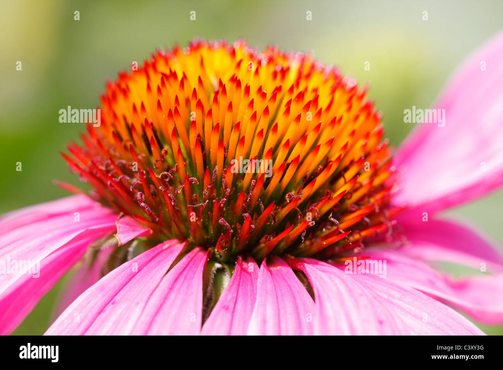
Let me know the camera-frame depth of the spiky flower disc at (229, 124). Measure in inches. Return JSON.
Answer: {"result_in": 3}
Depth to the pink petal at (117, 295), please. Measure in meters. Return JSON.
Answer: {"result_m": 0.07}
